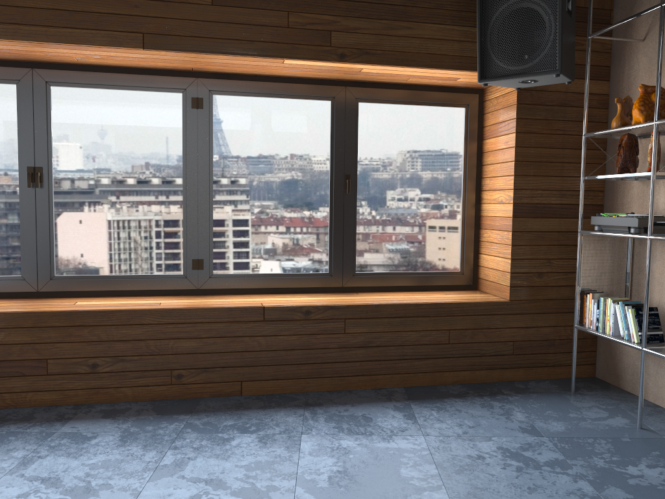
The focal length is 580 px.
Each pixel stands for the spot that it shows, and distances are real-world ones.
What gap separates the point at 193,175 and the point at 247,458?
6.10 feet

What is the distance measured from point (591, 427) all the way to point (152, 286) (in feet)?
8.75

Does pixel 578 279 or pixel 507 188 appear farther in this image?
pixel 507 188

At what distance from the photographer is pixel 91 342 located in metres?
3.20

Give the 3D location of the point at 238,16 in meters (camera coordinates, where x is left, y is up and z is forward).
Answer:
(0.53, 1.30, 3.22)

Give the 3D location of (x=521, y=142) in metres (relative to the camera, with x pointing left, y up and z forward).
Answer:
(-1.19, 0.67, 3.63)

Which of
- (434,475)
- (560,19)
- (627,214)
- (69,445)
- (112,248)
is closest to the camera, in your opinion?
(434,475)

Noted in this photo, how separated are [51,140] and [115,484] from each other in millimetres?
2166

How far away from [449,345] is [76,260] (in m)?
2.39

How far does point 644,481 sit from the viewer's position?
2.39 meters

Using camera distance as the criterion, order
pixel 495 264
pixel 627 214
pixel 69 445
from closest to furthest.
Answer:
pixel 69 445 < pixel 627 214 < pixel 495 264

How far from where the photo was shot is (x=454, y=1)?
347 centimetres

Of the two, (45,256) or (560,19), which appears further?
(45,256)

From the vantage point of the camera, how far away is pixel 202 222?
371cm

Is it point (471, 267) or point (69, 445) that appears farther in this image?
point (471, 267)

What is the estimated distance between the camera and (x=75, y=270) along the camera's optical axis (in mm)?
3591

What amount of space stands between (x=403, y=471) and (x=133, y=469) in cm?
115

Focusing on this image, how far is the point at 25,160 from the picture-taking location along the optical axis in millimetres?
3467

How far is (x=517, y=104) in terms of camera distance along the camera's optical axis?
11.8 feet

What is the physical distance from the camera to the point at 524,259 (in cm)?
371

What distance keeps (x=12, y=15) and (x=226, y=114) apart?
1.27m

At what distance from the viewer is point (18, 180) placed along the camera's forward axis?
348 cm

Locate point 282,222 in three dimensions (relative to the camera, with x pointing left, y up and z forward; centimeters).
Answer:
(33, 17, 384)
